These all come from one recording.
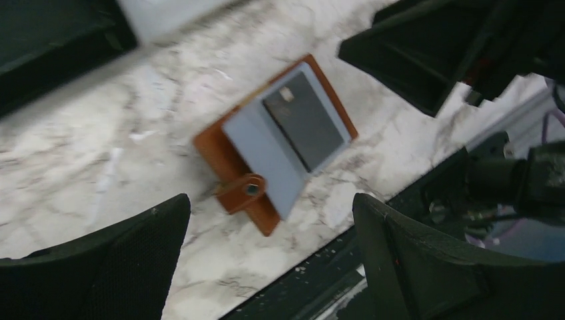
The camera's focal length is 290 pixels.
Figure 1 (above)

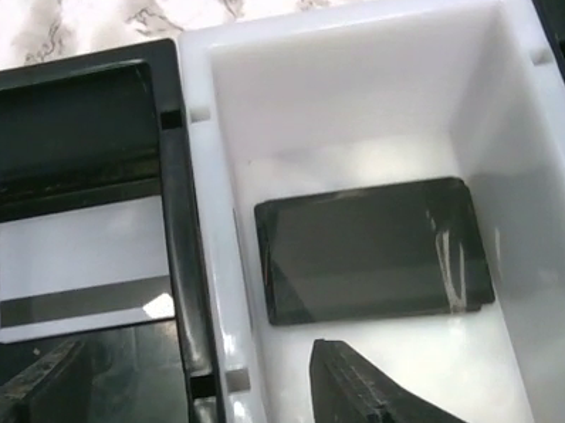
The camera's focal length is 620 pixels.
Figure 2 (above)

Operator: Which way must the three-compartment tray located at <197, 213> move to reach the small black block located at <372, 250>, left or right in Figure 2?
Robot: right
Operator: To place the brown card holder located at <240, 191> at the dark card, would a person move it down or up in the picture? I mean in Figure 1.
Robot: up
